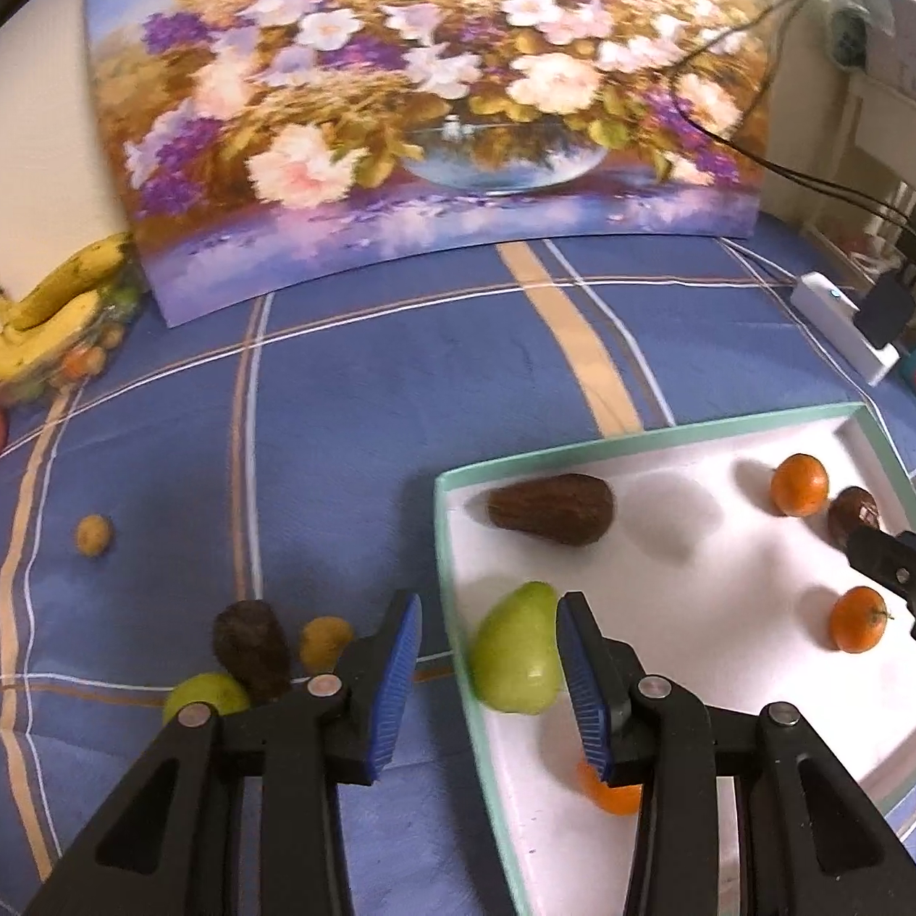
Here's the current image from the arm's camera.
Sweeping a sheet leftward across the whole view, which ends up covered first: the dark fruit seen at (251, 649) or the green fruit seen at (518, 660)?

the green fruit

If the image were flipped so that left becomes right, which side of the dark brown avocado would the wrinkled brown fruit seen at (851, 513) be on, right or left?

left

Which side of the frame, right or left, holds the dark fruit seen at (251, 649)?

left

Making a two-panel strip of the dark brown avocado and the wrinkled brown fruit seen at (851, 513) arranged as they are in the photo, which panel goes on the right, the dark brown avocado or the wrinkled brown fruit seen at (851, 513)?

the wrinkled brown fruit

